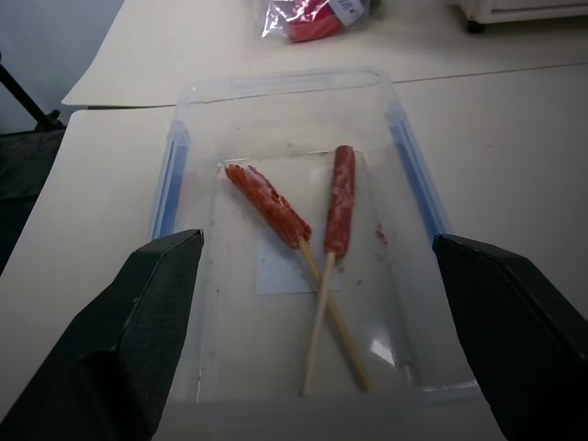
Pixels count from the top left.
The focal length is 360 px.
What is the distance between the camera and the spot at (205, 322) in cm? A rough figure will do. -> ~21 cm.
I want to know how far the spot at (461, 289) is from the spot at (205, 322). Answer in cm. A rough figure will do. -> ~16 cm.
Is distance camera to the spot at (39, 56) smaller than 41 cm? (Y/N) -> N.
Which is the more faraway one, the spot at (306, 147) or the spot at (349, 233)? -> The spot at (306, 147).
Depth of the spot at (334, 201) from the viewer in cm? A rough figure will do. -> ~24 cm.
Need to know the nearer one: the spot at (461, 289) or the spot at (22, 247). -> The spot at (461, 289).
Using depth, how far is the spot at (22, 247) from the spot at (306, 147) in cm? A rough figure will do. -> ~22 cm.
